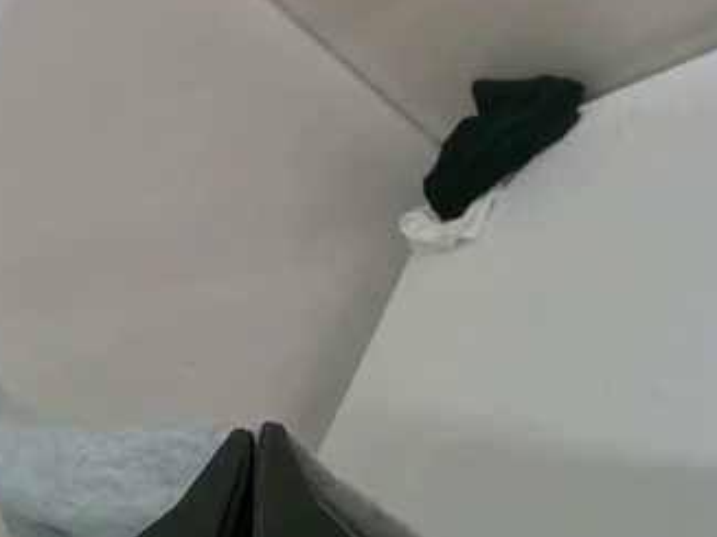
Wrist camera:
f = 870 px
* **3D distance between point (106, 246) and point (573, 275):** 50.0 centimeters
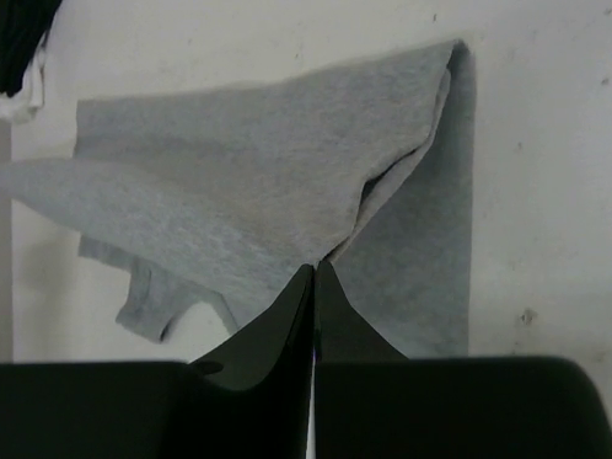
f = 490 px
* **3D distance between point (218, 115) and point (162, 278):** 15.1 centimeters
